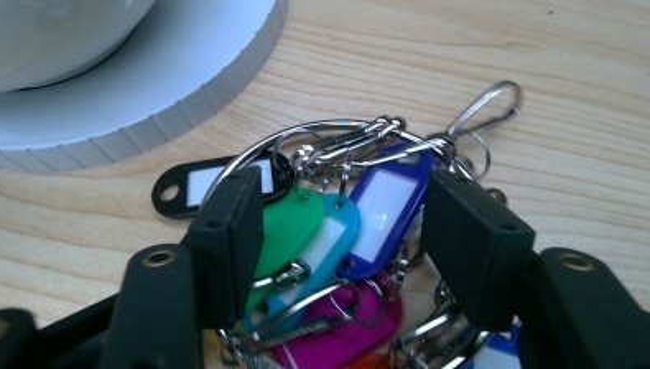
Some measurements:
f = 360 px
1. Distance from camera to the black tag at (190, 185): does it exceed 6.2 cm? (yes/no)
yes
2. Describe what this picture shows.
Two black gripper fingers are over a bunch of colorful tags and metal clips on a ring, lying on a light wooden surface beside a round white object with a ridged edge.
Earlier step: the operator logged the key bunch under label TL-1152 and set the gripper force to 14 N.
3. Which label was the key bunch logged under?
TL-1152
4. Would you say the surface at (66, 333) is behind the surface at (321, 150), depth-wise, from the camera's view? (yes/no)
no
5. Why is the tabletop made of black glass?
It isn't; it looks like light wood.
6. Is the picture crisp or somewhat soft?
It is somewhat soft and slightly blurry.
